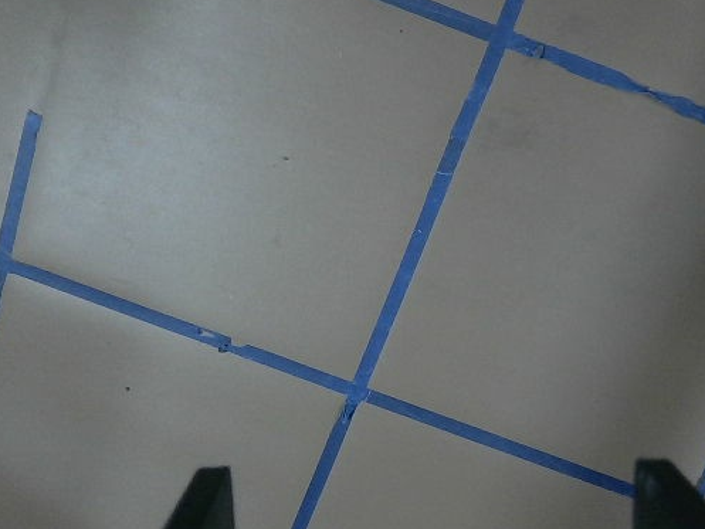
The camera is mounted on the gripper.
<question>As seen in the photo, which lies farther from the camera: the surface at (95, 424) or the surface at (700, 302)?</question>
<answer>surface at (95, 424)</answer>
<question>Judge whether the surface at (226, 519) lies more than 30 centimeters away from the camera. Write 1 for yes and 0 for no.</question>
<answer>0</answer>
<question>depth of the surface at (234, 36)
Give it in cm. Roughly is fine. Leave out the unit.</question>
<answer>38</answer>
<question>Which is farther out, the surface at (630, 197) or the surface at (186, 443)?</question>
<answer>surface at (186, 443)</answer>
